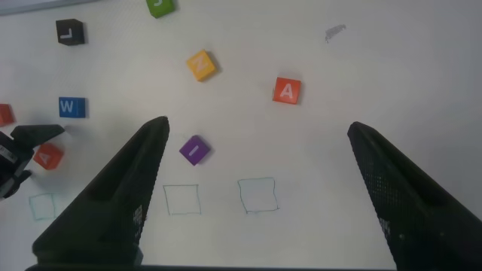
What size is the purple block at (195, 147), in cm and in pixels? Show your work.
Physical span ≈ 3.2 cm
Endpoints: (186, 158), (202, 141)
Span in pixels = √((202 − 186)² + (158 − 141)²) = 23 px
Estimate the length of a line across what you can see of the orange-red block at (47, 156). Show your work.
Physical span ≈ 3.5 cm
Endpoints: (42, 167), (54, 146)
Span in pixels = √((54 − 42)² + (167 − 146)²) = 24 px
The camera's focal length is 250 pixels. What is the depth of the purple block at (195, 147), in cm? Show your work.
Depth = focal length × physical span ÷ span in pixels = 250 × 3.2 ÷ 23 = 34.8 cm
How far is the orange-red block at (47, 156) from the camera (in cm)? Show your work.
Depth = focal length × physical span ÷ span in pixels = 250 × 3.5 ÷ 24 = 36.5 cm
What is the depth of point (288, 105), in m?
0.32
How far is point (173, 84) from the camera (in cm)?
33.7
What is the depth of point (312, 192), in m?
0.33
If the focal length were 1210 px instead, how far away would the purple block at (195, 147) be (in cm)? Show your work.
Depth = focal length × physical span ÷ span in pixels = 1210 × 3.2 ÷ 23 = 168.3 cm
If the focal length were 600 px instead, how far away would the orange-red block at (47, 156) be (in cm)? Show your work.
Depth = focal length × physical span ÷ span in pixels = 600 × 3.5 ÷ 24 = 87.5 cm
